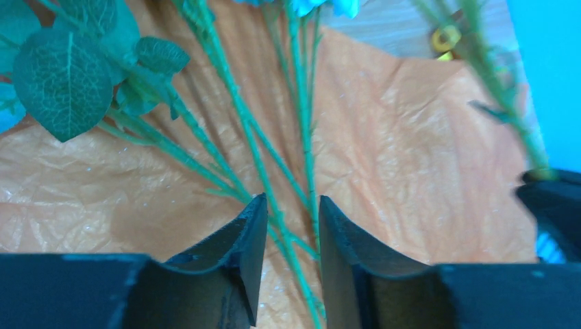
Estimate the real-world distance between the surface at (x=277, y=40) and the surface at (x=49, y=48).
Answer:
15.3 cm
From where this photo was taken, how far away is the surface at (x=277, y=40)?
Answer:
22.7 cm
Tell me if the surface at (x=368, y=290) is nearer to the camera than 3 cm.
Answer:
no
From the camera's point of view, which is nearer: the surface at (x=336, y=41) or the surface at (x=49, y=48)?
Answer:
the surface at (x=49, y=48)
